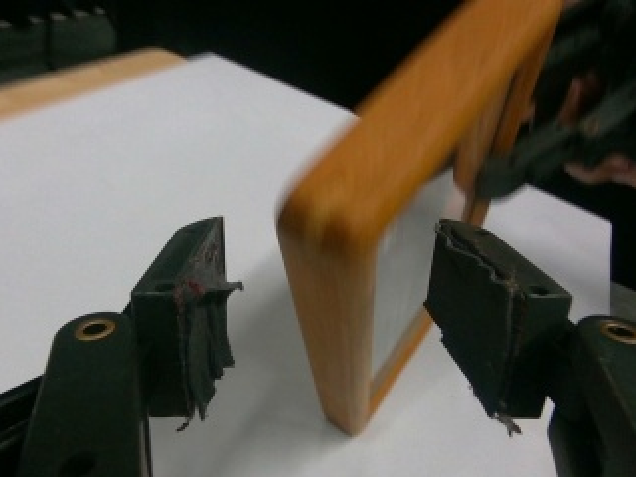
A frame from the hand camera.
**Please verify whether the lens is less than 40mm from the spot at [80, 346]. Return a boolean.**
false

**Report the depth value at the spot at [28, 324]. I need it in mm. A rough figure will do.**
Depth: 223mm.

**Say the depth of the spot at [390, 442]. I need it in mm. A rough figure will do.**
Somewhere near 224mm.

